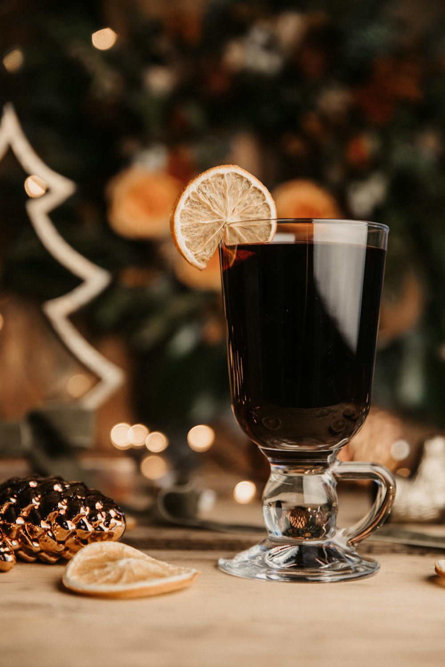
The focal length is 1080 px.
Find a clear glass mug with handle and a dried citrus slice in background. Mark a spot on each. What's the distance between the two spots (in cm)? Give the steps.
Clear glass mug with handle: pixel (306, 388), depth: about 45.3 cm
Dried citrus slice in background: pixel (123, 573), depth: about 41.7 cm
Difference across the image: about 10.2 cm
Depth difference = 45.3 - 41.7 = 3.6 cm
Distance = sqrt(difference across the image^2 + depth difference^2) = sqrt(10.2^2 + 3.6^2) = 10.8 cm
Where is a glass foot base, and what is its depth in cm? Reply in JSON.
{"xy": [299, 562], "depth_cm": 44.6}
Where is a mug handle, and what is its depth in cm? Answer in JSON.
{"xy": [379, 501], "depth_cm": 46.3}
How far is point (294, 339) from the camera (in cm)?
45.2
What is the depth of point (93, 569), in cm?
42.6
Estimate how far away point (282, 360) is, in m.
0.455
